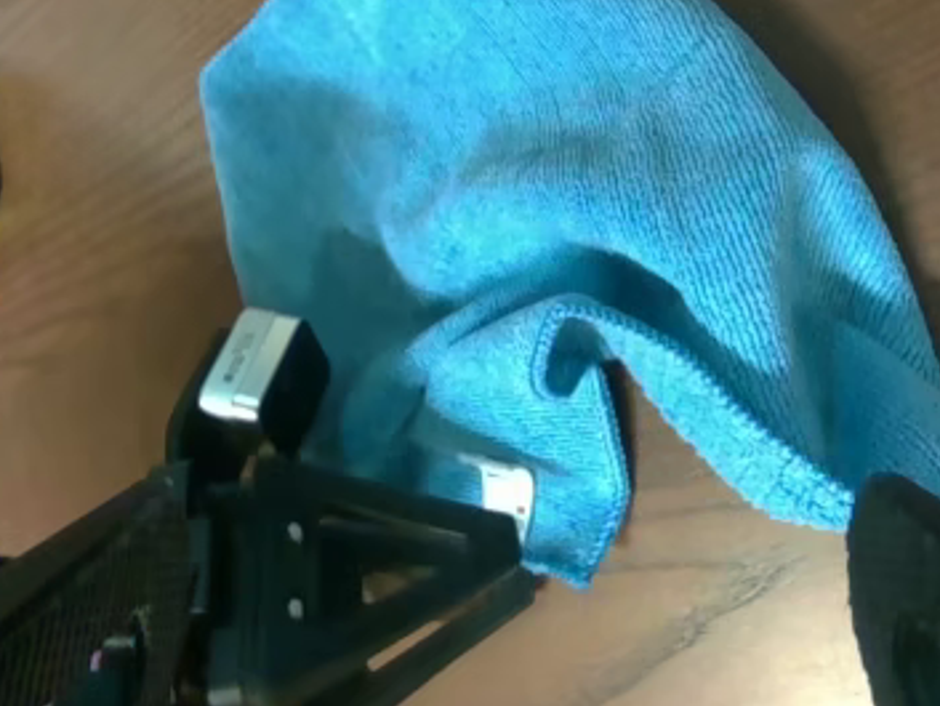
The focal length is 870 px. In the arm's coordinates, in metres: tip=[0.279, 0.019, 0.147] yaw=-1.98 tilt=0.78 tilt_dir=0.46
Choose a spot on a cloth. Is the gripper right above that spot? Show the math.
Cloth: at (547, 193)
Where the gripper would land: (841, 405)
Gap right in the picture ≈ -0.075 m
Gap up in the picture ≈ 0.050 m
Picture right, in the arm's axes = (cos(yaw), sin(yaw)) = (cos(-1.98), sin(-1.98)) = (-0.398, -0.917)
Picture up, in the arm's axes = (-sin(yaw), cos(yaw)) = (0.917, -0.398)
Move = gap right × picture right + gap up × picture up = -0.075 × (-0.398, -0.917) + 0.050 × (0.917, -0.398) = (0.076, 0.049) m
Goal = tip + move = (0.279, 0.019) + (0.076, 0.049) = (0.355, 0.068) m
Length of the move = √(0.076² + 0.049²) = 0.090 m
Lined up (within 0.02 m)? 0.090 ≥ 0.02, so no
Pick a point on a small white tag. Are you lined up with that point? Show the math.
Small white tag: at (504, 480)
Where the gripper would land: (841, 405)
Gap right in the picture ≈ -0.108 m
Gap up in the picture ≈ -0.036 m
Picture right, in the arm's axes = (cos(yaw), sin(yaw)) = (cos(-1.98), sin(-1.98)) = (-0.398, -0.917)
Picture up, in the arm's axes = (-sin(yaw), cos(yaw)) = (0.917, -0.398)
Move = gap right × picture right + gap up × picture up = -0.108 × (-0.398, -0.917) + (-0.036) × (0.917, -0.398) = (0.010, 0.113) m
Goal = tip + move = (0.279, 0.019) + (0.010, 0.113) = (0.289, 0.132) m
Length of the move = √(0.010² + 0.113²) = 0.113 m
Lined up (within 0.02 m)? 0.113 ≥ 0.02, so no
